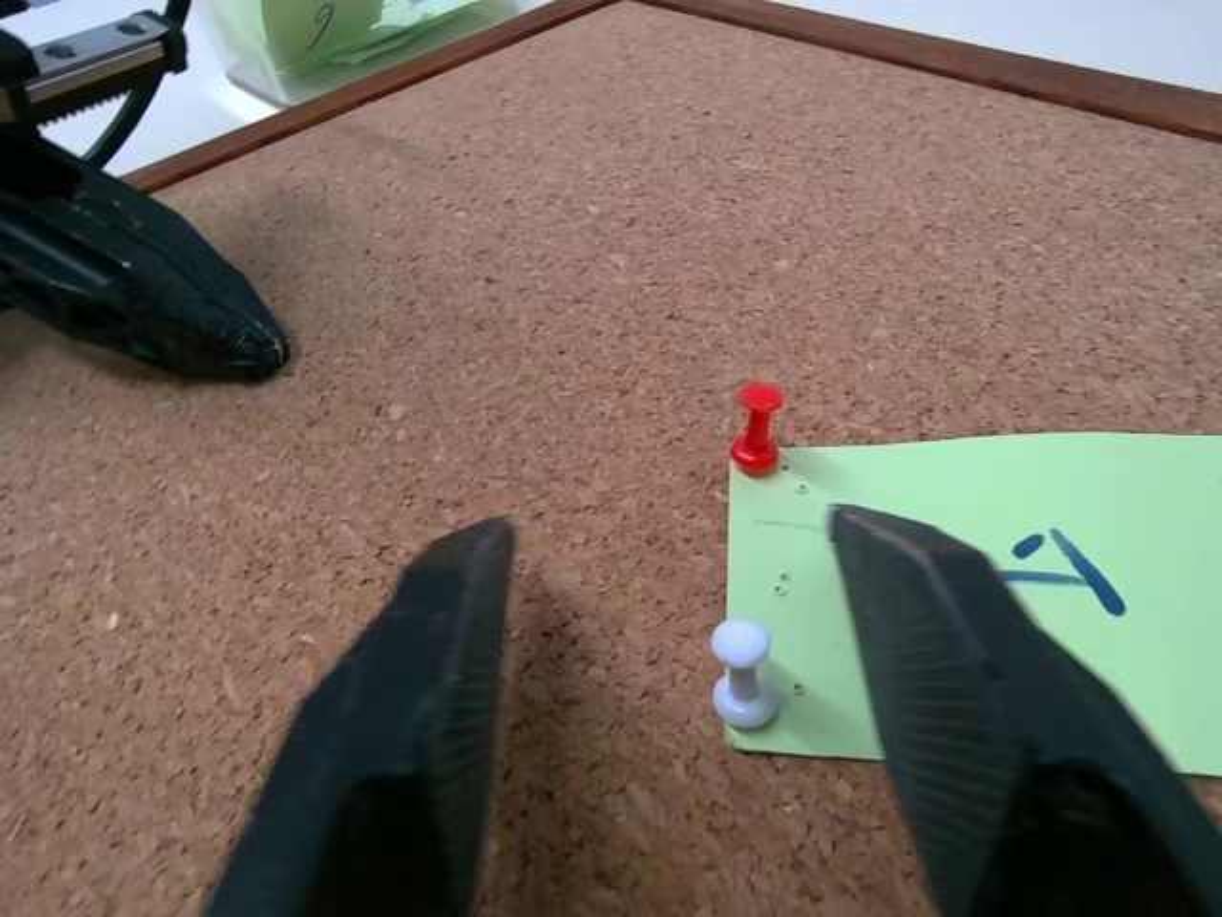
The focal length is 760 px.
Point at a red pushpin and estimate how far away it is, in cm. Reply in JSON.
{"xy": [758, 425], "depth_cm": 11.5}
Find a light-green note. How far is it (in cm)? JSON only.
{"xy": [1051, 501], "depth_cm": 10.9}
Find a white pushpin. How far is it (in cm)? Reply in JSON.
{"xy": [743, 673], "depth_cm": 8.8}
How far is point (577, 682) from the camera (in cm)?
10.1
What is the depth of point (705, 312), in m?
0.152
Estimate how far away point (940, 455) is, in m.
0.118
